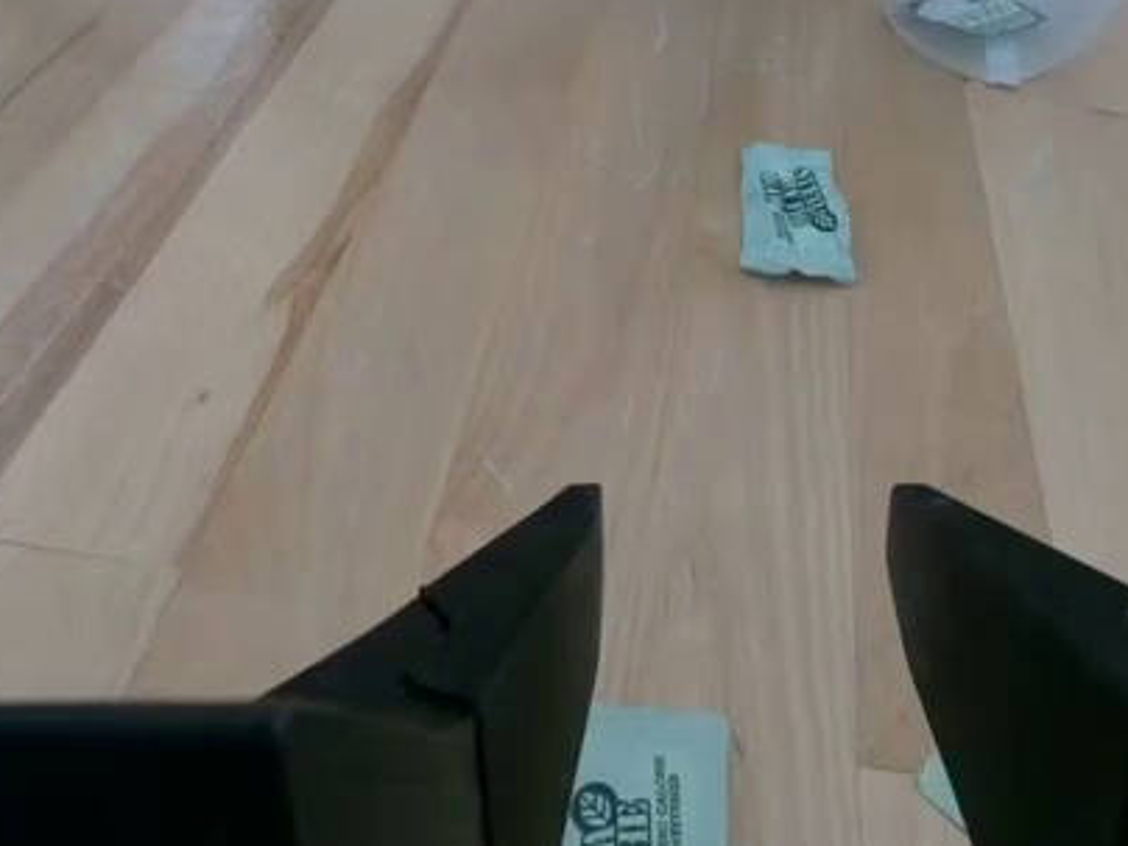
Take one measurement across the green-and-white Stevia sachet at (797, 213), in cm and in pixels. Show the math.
Real size: about 3.2 cm
Opposite edges: (744, 213), (847, 213)
Apparent size = 847 - 744 = 103 px
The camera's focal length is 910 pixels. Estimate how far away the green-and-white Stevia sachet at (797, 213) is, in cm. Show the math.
Distance from the camera = focal length * real size / apparent size = 910 * 3.2 / 103 = 28.3 cm
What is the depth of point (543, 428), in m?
0.222
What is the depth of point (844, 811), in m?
0.174
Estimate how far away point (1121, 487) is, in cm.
22.8
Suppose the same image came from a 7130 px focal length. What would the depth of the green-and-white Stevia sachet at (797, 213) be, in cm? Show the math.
Distance from the camera = focal length * real size / apparent size = 7130 * 3.2 / 103 = 221.5 cm
